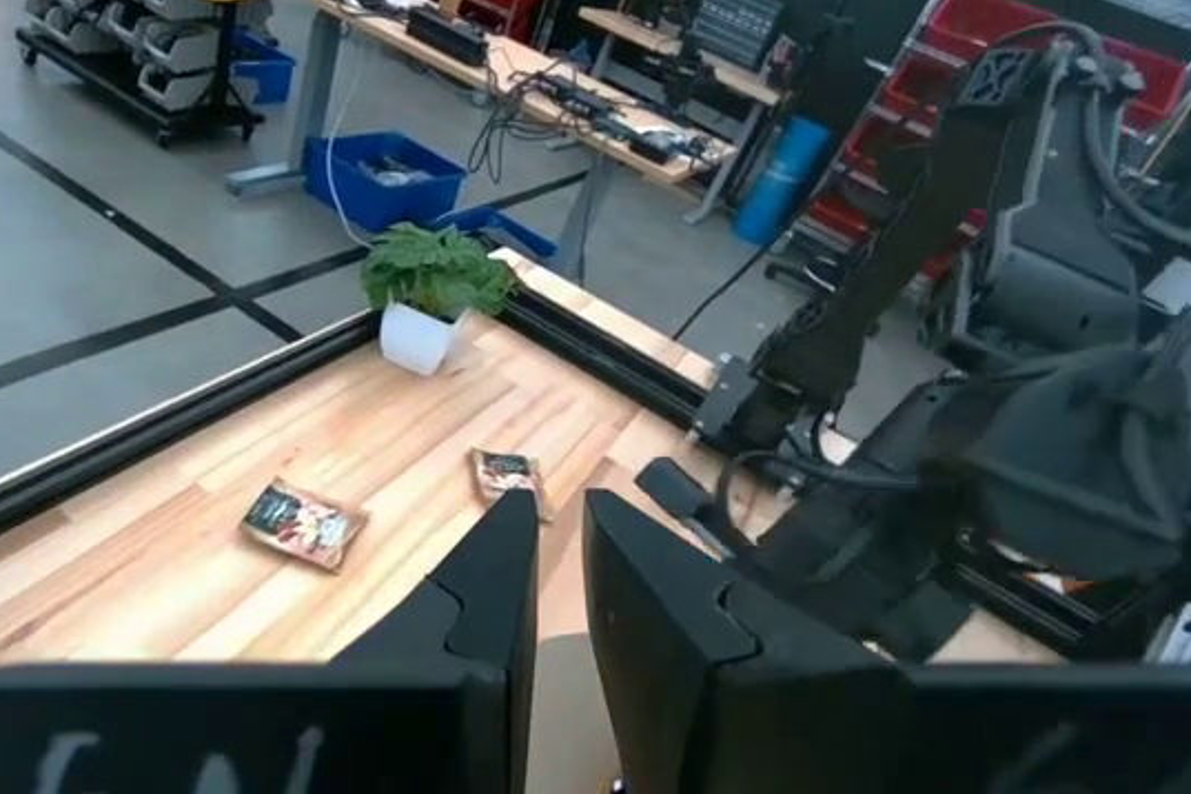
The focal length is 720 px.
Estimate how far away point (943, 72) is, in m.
3.659
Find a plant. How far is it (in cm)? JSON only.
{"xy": [429, 269], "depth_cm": 62.4}
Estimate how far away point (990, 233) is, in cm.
32.9
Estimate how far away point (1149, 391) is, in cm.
23.2
